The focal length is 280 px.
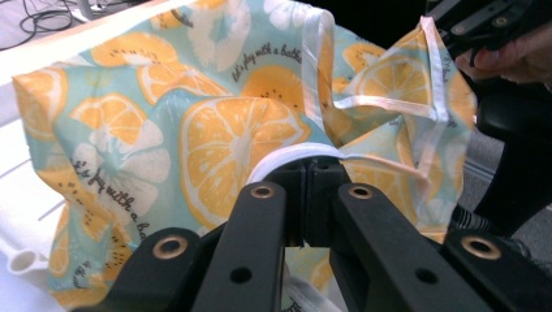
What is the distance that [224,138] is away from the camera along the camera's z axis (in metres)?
0.13

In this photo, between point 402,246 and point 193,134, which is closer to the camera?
point 402,246

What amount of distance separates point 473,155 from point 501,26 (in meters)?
1.29

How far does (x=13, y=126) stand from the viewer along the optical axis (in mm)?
287

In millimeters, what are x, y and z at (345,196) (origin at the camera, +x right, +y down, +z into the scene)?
(19, 11, 76)

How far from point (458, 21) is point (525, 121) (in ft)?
0.75

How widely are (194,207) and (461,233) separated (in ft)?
0.34

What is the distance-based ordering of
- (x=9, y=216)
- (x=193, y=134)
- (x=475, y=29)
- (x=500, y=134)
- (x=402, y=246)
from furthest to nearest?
1. (x=500, y=134)
2. (x=9, y=216)
3. (x=475, y=29)
4. (x=193, y=134)
5. (x=402, y=246)

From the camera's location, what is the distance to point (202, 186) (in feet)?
0.42

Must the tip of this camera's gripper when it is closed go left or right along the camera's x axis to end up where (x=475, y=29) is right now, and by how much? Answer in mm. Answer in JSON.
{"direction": "right", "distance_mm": 125}

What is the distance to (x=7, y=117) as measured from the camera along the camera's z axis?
28.9 cm

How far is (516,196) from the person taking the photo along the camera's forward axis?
16.23 inches

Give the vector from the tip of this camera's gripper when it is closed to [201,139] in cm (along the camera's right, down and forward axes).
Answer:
(-4.4, -0.9, 1.5)

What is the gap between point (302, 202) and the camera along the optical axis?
0.294 ft

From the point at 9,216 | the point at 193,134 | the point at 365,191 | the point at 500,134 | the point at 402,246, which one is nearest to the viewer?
the point at 402,246

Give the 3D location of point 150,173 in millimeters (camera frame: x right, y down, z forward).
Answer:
(-57, 8, 128)

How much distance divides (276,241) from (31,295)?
231 millimetres

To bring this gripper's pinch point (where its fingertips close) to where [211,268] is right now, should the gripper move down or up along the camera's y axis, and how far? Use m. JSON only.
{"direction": "down", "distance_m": 0.019}

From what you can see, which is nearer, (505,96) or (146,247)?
(146,247)

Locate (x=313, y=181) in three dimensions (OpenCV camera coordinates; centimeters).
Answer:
(1.1, 0.8, 8.6)

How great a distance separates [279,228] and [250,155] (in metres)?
0.07

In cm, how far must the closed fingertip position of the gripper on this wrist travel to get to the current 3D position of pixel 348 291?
5.1

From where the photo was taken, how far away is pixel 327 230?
8.8cm

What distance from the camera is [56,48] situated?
1.289 feet

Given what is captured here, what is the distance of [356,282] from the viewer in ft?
0.23

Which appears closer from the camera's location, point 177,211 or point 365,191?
point 365,191
